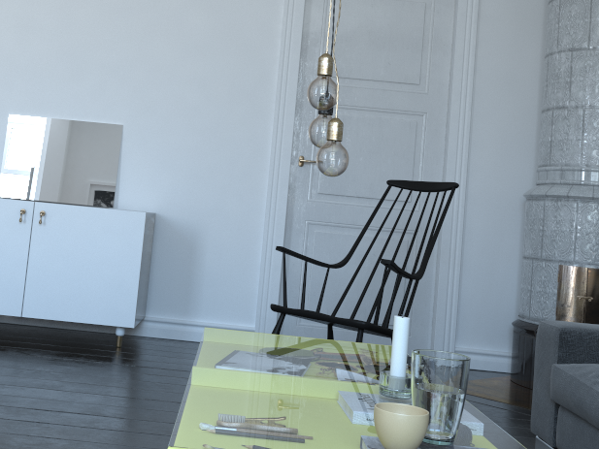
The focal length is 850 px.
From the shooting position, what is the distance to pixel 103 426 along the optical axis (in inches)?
116

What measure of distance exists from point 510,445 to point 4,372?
6.18m

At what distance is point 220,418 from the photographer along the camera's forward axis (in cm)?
752

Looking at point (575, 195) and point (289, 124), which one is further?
point (289, 124)

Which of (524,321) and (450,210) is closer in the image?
(524,321)

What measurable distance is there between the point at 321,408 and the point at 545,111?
3.74 metres

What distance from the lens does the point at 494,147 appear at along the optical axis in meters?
5.22

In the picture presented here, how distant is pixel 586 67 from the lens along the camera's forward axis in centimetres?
465

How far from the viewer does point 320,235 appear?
17.1 feet

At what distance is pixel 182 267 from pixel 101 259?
0.69m

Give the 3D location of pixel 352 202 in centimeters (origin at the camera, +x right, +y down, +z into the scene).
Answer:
(32, -14, 522)

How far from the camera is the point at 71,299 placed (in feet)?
14.7

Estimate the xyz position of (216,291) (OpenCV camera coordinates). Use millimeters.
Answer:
(-497, 394, 5106)

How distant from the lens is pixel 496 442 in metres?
8.63

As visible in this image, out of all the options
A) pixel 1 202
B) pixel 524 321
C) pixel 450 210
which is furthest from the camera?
pixel 450 210

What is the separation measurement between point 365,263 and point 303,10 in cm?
157

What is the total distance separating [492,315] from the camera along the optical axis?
5.22 metres

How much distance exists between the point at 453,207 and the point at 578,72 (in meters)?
1.05

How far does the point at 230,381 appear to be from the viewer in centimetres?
693

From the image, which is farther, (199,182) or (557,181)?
(199,182)

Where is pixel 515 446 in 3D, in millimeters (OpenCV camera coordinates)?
(2052, 2106, 8671)

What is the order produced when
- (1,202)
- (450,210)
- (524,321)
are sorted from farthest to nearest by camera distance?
(450,210) → (524,321) → (1,202)

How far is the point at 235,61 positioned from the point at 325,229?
1152mm
